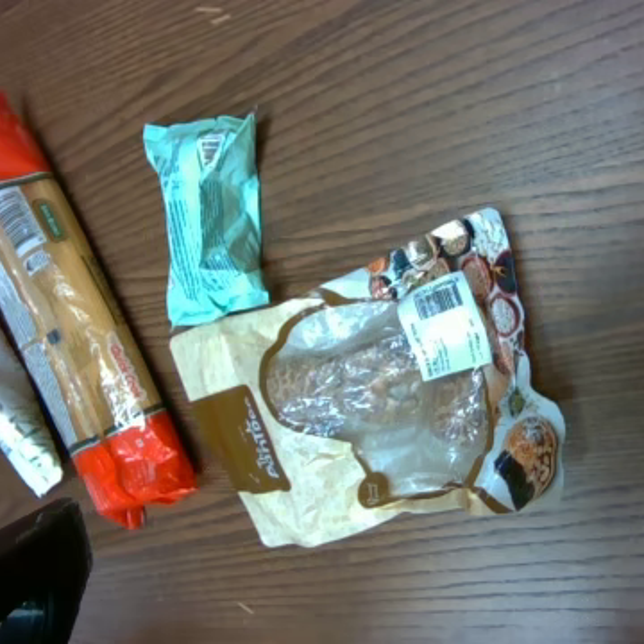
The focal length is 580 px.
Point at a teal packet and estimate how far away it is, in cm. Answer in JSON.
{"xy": [203, 151], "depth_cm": 32.8}
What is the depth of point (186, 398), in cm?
40.3
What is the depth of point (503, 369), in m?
0.286
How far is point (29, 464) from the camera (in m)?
0.421
